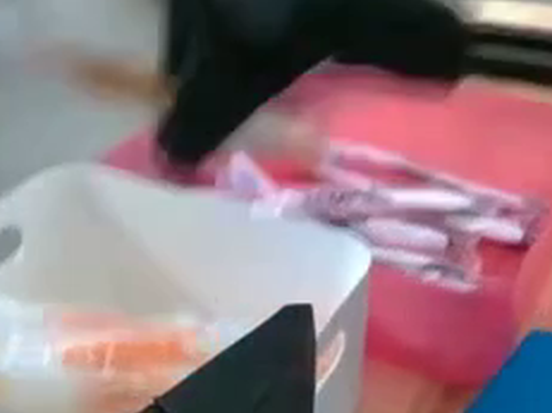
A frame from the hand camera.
Estimate how far from the lens the point at (58, 120) is. (in cm) Just the number.
267.4
Estimate, in the real 3D scene, the distance from the point at (242, 182) to the point at (58, 120). (in cm) Just the number.
228.2
distance from camera to the point at (242, 182), in cm? Just the number.
51.5
Between the point at (32, 318) and the point at (524, 230), which is nearer the lens?
point at (32, 318)
how much further is the point at (17, 175) than the point at (457, 294) from the cam
(in cm) Just the number.
204.6
does the camera sit more than 20 centimeters from the point at (428, 383)
True or false?
True.
Length of the straight line joining the point at (428, 383) and the point at (457, 294), in cm? Just the number.
5.5
